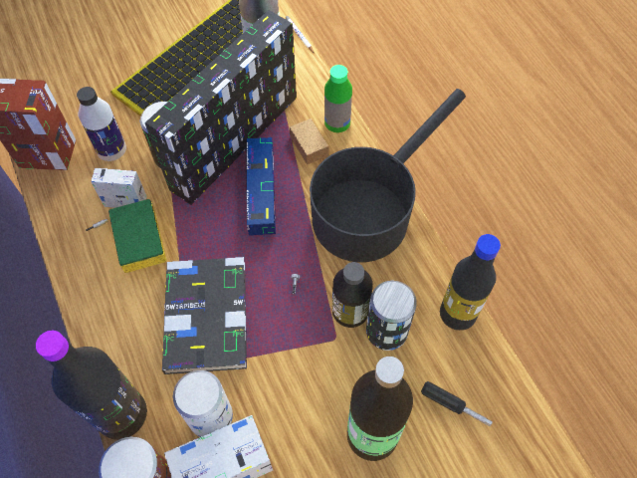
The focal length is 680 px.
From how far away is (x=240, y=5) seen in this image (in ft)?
3.950

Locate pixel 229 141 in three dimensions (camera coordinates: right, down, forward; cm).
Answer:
(-15.4, -16.8, 117.7)

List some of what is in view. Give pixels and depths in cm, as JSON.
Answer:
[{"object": "box", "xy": [309, 141], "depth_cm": 121.5}, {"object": "can", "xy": [202, 402], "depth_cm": 89.7}, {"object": "sponge", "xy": [136, 236], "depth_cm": 112.0}, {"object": "pot", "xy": [368, 194], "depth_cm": 119.1}]

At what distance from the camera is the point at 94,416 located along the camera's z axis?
2.886 ft

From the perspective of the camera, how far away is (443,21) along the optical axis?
8.328 ft

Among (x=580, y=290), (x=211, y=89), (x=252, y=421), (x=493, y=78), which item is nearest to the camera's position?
(x=252, y=421)

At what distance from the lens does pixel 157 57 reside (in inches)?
52.64

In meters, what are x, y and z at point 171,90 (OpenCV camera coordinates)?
(-0.279, -0.282, 1.292)

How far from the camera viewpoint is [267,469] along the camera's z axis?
0.950m

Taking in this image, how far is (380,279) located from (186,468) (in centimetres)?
42.3

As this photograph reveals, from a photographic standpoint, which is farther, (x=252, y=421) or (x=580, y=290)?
(x=580, y=290)

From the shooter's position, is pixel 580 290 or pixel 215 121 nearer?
pixel 215 121

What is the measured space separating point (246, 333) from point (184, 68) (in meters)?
0.558

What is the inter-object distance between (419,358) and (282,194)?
372 millimetres

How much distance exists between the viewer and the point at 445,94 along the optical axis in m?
2.369

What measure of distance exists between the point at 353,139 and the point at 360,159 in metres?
0.110

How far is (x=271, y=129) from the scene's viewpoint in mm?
1266

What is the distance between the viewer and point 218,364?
1.027 m
